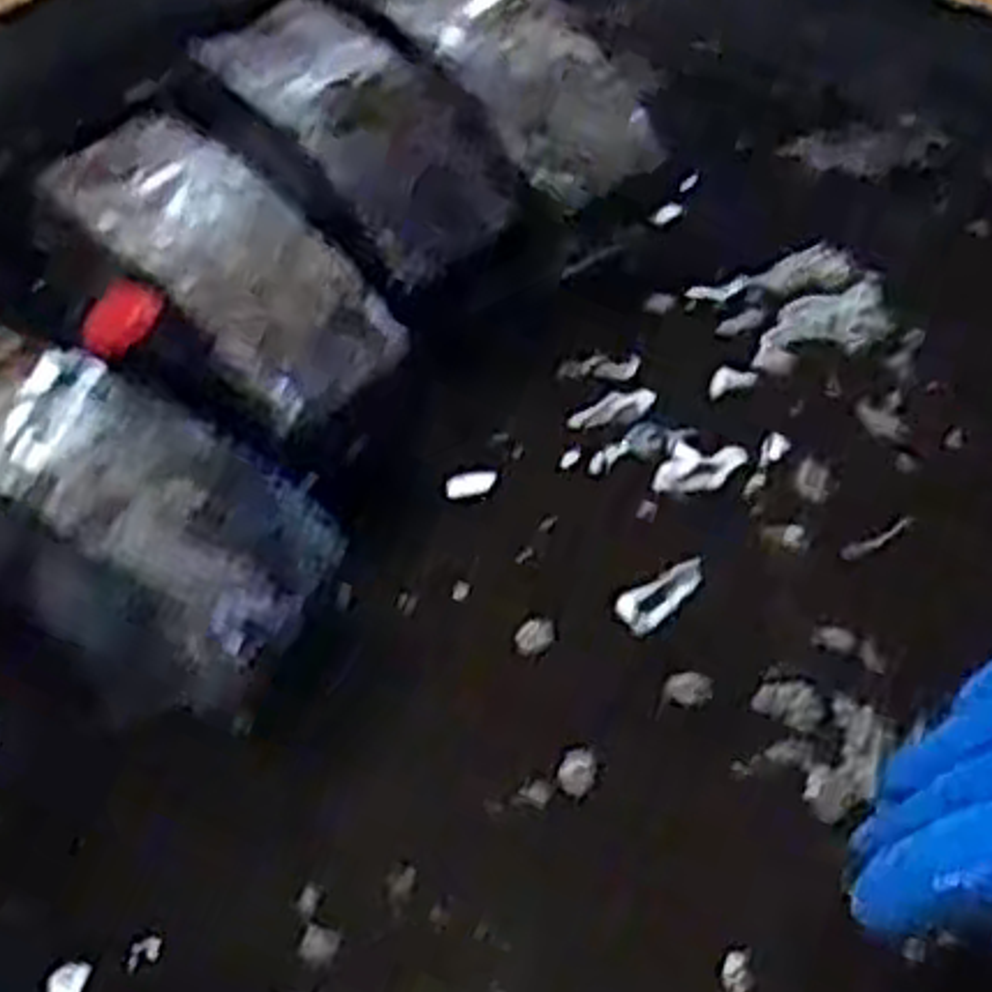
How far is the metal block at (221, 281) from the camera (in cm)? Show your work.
Endpoints: (102, 138), (359, 391)
Real size ≈ 13.6 cm
Size in the image = √((359 - 102)² + (391 - 138)²) = 361 px
Focal length ≈ 1470 px
Distance from the camera = focal length × real size / size in the image = 1470 × 13.6 / 361 = 55.4 cm
